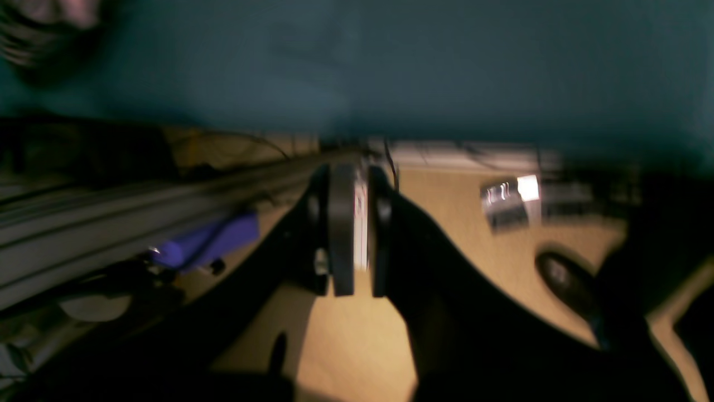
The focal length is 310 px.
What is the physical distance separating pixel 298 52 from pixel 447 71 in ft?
0.259

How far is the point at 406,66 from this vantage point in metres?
0.145

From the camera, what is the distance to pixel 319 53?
0.159 metres

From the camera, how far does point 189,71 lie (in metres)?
0.191

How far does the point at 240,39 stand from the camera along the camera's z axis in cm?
17.3

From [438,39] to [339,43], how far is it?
0.161 ft

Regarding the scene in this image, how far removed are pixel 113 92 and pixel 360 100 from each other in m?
0.189

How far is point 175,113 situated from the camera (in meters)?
0.202

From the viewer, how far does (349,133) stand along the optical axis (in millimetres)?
164

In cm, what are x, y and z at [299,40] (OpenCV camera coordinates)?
(-3.1, -8.5, 16.1)

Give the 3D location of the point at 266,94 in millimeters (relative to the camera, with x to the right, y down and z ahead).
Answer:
(-53, -61, 176)

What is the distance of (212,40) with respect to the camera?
18.0cm

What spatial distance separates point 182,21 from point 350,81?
0.116 meters

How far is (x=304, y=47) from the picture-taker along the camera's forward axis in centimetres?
16.1

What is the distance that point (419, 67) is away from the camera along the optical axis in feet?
0.470

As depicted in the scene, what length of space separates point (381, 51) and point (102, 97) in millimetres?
213

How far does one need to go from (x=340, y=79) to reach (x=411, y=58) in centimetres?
3.8

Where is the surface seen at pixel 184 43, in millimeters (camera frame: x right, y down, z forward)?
(-107, -97, 187)
